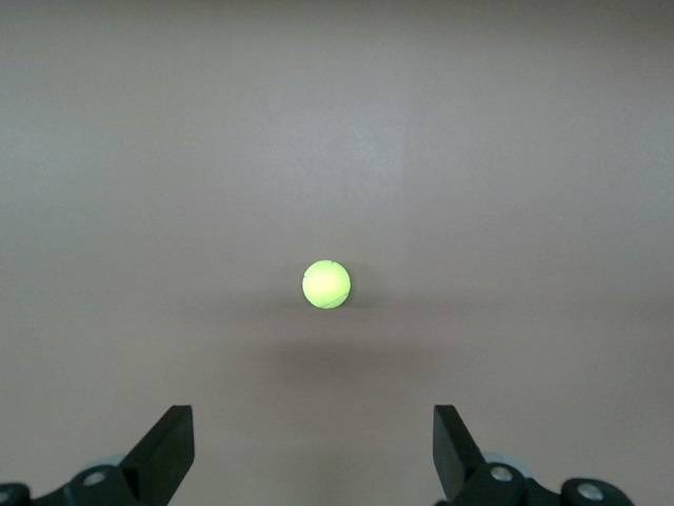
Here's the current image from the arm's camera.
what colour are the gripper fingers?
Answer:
the gripper fingers are black.
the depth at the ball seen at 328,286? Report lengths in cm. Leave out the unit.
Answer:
54.0
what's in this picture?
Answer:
a tennis ball sits on a plain greyish surface, with two black gripper fingers showing at the bottom edge.
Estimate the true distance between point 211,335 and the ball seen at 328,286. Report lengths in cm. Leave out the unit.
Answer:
19.7
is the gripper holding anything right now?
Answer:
no, it's empty
